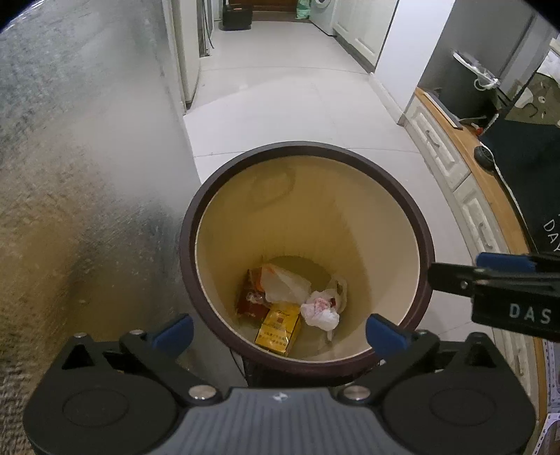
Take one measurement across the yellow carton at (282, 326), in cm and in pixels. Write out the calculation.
True span ≈ 5.3 cm
Opposite edges: (264, 320), (294, 331)
Apparent span = √((294 - 264)² + (331 - 320)²) = 32 px
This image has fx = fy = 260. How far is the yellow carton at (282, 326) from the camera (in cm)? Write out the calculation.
Depth = focal length × true span / apparent span = 260 × 5.3 / 32 = 43.1 cm
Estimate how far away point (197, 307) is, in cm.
20.1
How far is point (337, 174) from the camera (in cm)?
30.6
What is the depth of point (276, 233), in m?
0.422
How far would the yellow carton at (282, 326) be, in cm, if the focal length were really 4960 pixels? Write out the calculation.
Depth = focal length × true span / apparent span = 4960 × 5.3 / 32 = 821.5 cm
